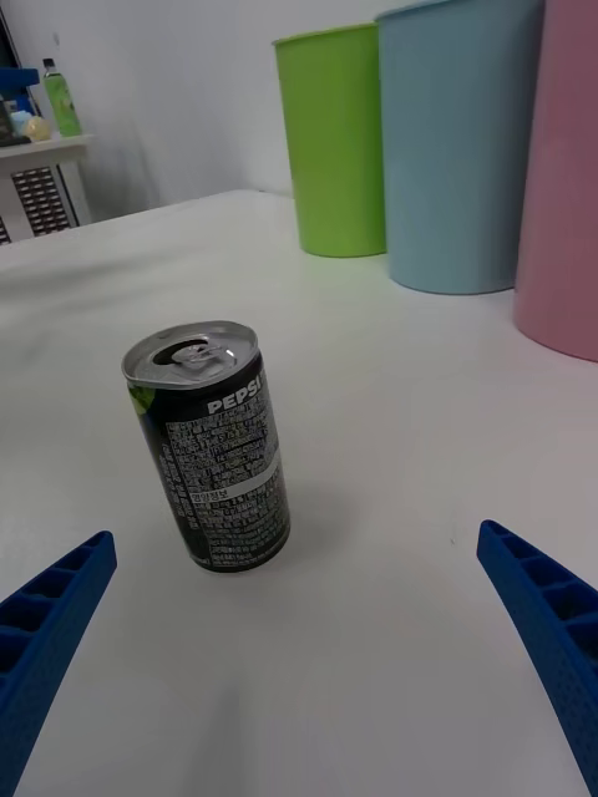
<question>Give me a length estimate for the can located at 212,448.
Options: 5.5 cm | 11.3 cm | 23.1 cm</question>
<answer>11.3 cm</answer>
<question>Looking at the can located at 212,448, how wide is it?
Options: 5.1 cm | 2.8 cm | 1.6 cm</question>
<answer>5.1 cm</answer>
